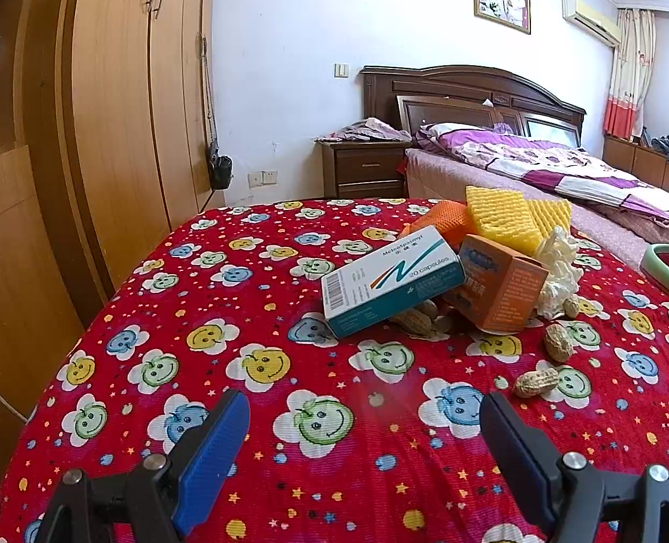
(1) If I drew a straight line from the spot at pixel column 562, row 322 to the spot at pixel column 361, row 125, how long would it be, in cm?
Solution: about 186.7 cm
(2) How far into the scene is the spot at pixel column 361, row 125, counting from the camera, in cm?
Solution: about 182.6 cm
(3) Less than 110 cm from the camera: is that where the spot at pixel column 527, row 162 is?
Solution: no
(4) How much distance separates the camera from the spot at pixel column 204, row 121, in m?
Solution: about 1.387 m
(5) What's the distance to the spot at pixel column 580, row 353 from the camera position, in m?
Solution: about 0.167 m
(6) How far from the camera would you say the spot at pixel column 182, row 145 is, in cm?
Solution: about 99.3 cm
